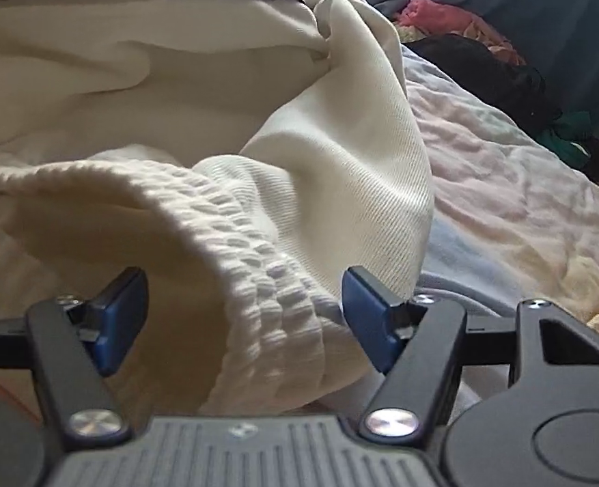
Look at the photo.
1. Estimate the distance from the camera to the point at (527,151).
0.673 m.
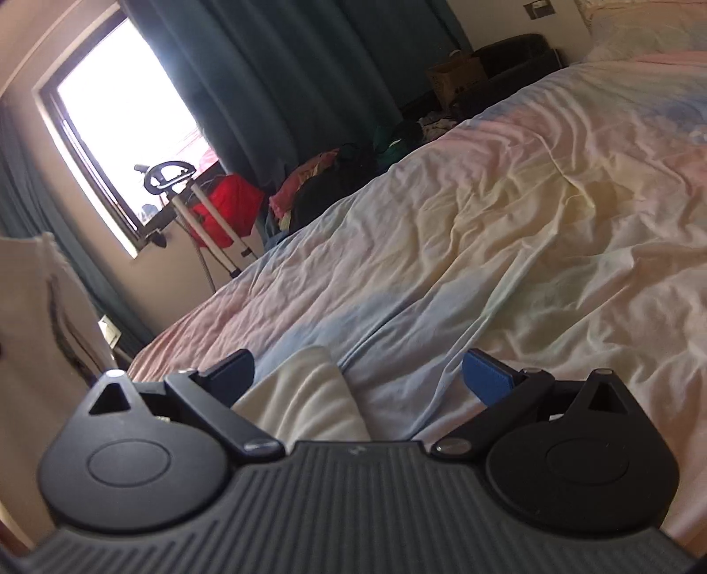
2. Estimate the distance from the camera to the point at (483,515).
0.038 m.
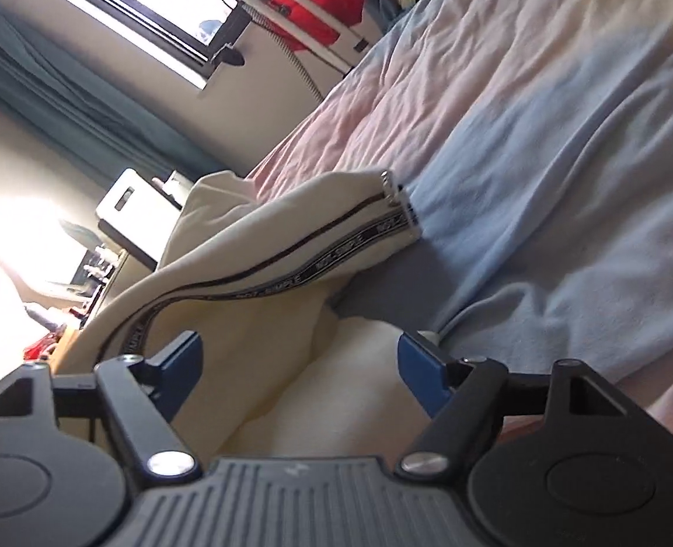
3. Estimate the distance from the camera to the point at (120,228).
1.349 m.
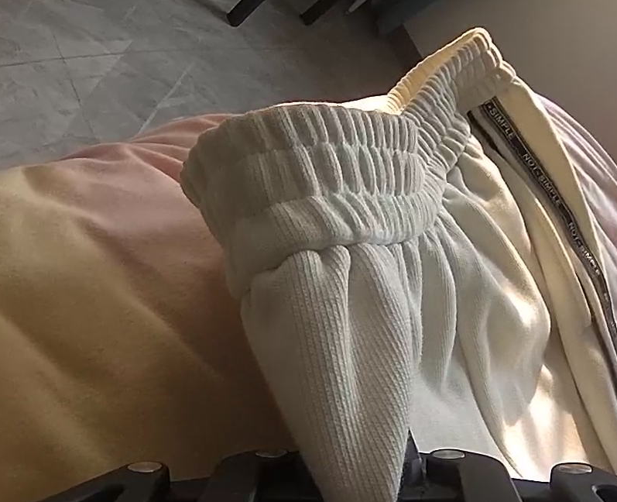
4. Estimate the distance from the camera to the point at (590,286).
0.359 m.
